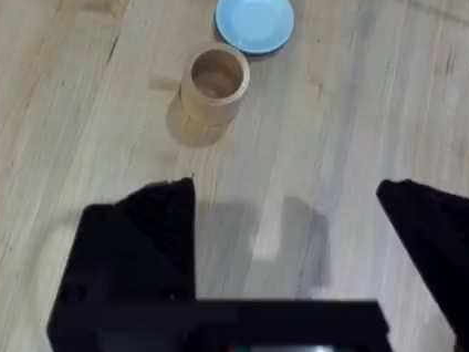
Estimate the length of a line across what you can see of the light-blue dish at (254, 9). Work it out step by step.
Actual size ≈ 7.8 cm
Edge pixels: (216, 17), (293, 17)
Size in pixels = 293 - 216 = 77 px
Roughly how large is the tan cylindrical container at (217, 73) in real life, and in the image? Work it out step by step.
Actual size ≈ 7.0 cm
Edge pixels: (199, 120), (228, 46)
Size in pixels = sqrt((228 - 199)^2 + (120 - 46)^2) = 79 px
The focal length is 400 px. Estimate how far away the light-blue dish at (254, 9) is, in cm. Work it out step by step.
Distance from the camera = focal length * actual size / size in pixels = 400 * 7.8 / 77 = 40.5 cm
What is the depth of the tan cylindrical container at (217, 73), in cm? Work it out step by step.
Distance from the camera = focal length * actual size / size in pixels = 400 * 7.0 / 79 = 35.4 cm
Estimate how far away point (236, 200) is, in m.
0.374
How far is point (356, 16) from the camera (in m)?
0.424
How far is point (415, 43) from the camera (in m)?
0.422
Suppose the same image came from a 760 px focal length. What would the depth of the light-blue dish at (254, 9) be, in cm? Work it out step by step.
Distance from the camera = focal length * actual size / size in pixels = 760 * 7.8 / 77 = 77.0 cm
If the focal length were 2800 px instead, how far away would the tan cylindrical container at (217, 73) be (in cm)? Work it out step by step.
Distance from the camera = focal length * actual size / size in pixels = 2800 * 7.0 / 79 = 248.1 cm
